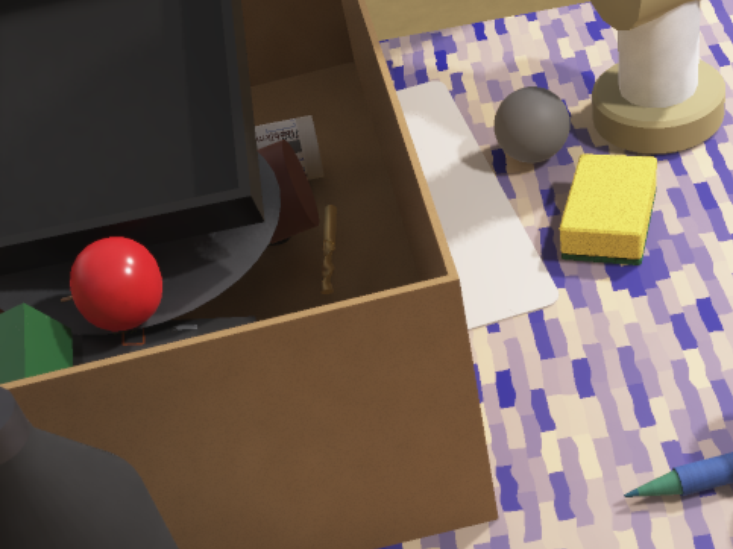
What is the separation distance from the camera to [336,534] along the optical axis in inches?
27.77

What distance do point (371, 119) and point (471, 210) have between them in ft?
0.594

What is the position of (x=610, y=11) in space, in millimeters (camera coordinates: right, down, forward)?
(201, -216, 911)

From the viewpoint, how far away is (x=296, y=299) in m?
0.910

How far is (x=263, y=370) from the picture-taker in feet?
1.960

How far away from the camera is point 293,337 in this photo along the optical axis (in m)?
0.585

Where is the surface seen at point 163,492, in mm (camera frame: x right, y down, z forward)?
(-121, 129, 650)

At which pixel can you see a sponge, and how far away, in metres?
(609, 210), 0.875 metres

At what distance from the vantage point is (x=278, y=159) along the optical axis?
0.875 meters

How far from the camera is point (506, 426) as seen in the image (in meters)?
0.778

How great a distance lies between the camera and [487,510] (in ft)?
2.344

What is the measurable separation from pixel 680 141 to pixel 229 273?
1.422ft

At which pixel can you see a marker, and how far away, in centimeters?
(706, 473), 70.0 centimeters

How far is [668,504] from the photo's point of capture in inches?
27.90

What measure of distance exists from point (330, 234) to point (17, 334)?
0.340 m
